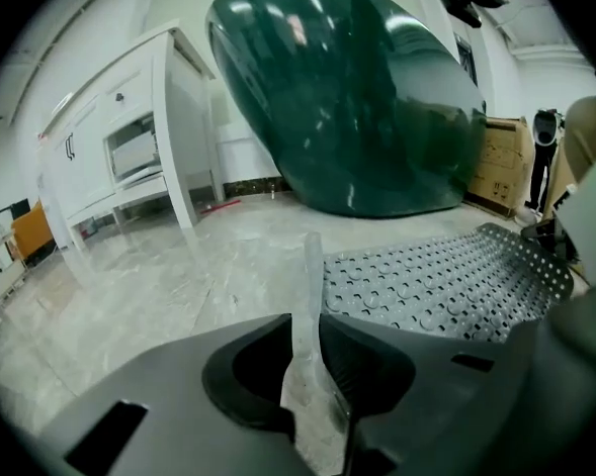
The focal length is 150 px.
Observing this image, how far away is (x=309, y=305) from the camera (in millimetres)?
195

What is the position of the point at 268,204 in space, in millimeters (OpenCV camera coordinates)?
(-129, -146, 657)

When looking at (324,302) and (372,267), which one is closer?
(324,302)

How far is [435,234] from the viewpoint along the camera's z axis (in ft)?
1.075

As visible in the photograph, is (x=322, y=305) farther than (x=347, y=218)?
No

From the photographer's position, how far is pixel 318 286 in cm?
22.4

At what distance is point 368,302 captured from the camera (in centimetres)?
18.4

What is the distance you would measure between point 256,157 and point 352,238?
736 millimetres

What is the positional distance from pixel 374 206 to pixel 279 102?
0.369 m

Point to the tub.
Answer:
(357,94)

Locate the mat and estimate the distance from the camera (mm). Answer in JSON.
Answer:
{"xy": [438, 281], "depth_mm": 188}

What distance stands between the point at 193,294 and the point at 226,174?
2.621ft

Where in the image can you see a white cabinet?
(125,143)

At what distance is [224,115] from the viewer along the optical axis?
68.4 centimetres

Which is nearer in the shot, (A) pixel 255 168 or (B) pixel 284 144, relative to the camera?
(B) pixel 284 144

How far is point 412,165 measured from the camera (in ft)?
1.049

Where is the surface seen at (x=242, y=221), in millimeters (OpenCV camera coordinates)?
(-187, -54, 499)

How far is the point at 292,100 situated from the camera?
10.93 inches

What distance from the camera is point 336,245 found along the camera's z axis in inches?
12.86

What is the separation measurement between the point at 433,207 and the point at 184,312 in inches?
29.91
